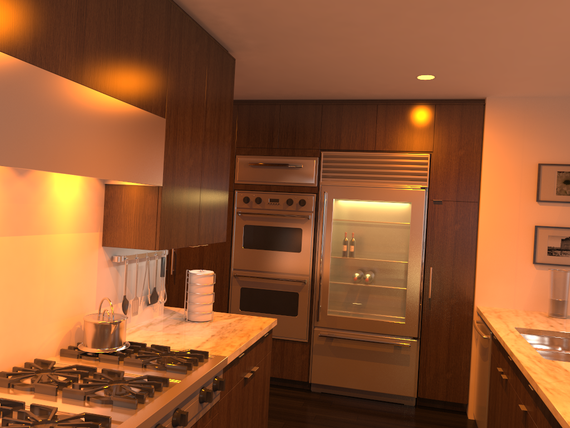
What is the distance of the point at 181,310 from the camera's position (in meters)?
3.20

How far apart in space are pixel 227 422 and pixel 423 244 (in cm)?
236

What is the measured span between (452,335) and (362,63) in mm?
2312

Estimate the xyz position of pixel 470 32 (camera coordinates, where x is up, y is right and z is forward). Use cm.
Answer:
(96, 98, 262)

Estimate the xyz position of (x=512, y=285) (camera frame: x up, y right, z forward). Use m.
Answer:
(-0.57, 1.80, 3.91)

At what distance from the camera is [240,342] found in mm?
2507

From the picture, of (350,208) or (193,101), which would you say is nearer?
(193,101)

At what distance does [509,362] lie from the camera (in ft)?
9.10

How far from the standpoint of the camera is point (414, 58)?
3105 mm

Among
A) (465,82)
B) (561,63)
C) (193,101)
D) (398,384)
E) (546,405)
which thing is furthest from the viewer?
(398,384)

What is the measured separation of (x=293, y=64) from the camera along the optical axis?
133 inches

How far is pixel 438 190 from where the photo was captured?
4.08 metres

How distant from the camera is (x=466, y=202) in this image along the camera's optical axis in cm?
405

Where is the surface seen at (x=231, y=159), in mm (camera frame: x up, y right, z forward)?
(498, -488, 4529)

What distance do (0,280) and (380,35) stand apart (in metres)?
2.21

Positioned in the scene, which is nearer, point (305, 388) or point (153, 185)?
point (153, 185)

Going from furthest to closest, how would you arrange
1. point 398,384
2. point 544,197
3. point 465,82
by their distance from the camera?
point 398,384 > point 544,197 > point 465,82

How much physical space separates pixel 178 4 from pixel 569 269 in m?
3.38

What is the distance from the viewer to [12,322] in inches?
74.0

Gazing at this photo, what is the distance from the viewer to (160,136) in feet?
7.47

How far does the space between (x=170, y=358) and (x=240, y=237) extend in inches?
93.5

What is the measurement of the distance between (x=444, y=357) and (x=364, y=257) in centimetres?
103
